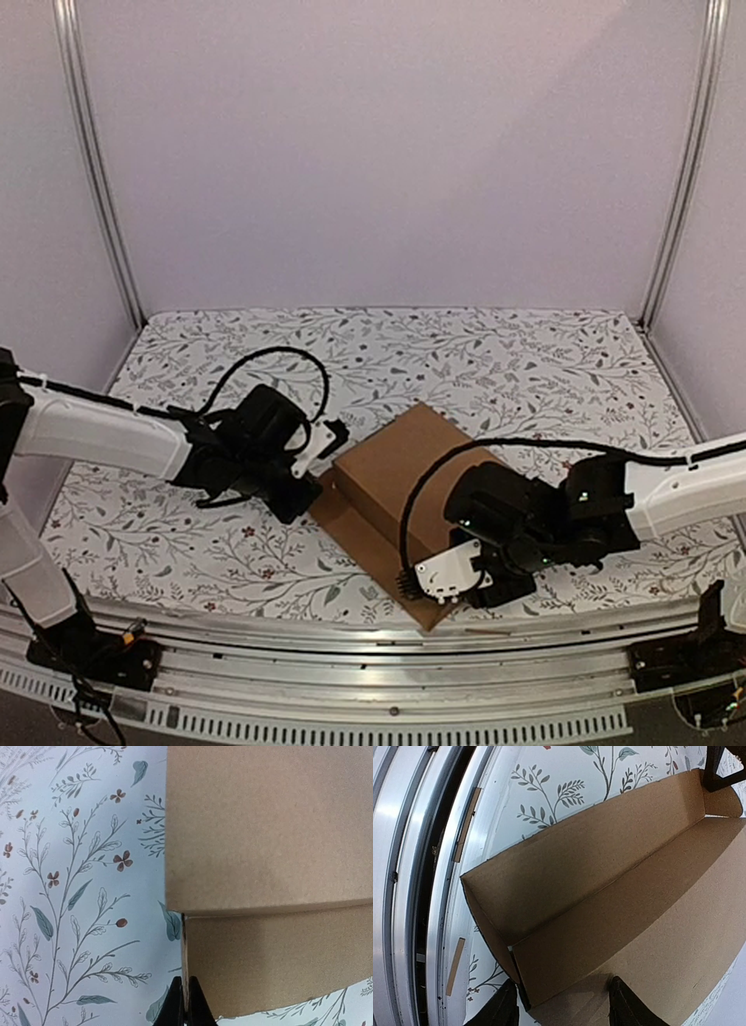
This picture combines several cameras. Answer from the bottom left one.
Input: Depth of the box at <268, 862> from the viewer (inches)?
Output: 2.9 in.
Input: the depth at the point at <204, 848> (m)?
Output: 0.074 m.
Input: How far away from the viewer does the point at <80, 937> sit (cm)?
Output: 12.6 cm.
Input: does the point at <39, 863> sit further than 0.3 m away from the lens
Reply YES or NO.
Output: NO.
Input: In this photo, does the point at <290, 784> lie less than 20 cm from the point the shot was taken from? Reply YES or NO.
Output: YES.
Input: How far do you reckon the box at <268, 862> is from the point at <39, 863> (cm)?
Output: 16.9 cm.
